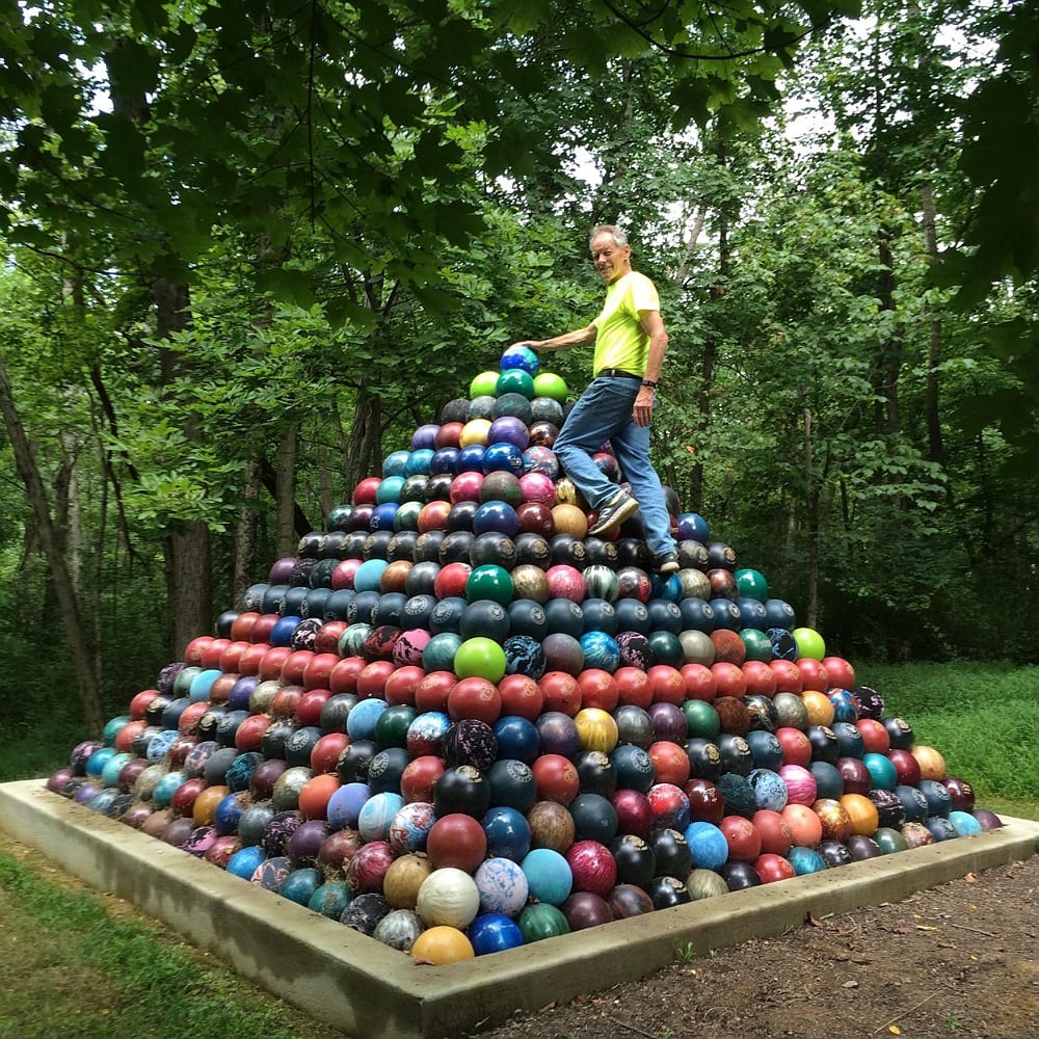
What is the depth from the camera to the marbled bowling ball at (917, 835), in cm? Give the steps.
Edges: (904, 839), (931, 832)
Actual size parallel to the image plane ≈ 17.7 cm
Apparent size = √((931 − 904)² + (839 − 832)²) = 28 px
Focal length ≈ 930 px
Distance from the camera = focal length × actual size ÷ apparent size = 930 × 17.7 ÷ 28 = 587.9 cm
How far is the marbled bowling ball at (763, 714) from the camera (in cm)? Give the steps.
Edges: (761, 695), (761, 730)
Actual size parallel to the image plane ≈ 22.0 cm
Apparent size = 730 − 695 = 35 px
Distance from the camera = focal length × actual size ÷ apparent size = 930 × 22.0 ÷ 35 = 584.6 cm
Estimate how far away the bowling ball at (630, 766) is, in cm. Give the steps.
Edges: (632, 744), (632, 789)
Actual size parallel to the image plane ≈ 24.7 cm
Apparent size = 789 − 744 = 45 px
Distance from the camera = focal length × actual size ÷ apparent size = 930 × 24.7 ÷ 45 = 510.5 cm
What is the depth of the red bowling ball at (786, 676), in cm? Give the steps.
Edges: (784, 659), (784, 692)
Actual size parallel to the image plane ≈ 22.1 cm
Apparent size = 692 − 659 = 33 px
Distance from the camera = focal length × actual size ÷ apparent size = 930 × 22.1 ÷ 33 = 622.8 cm
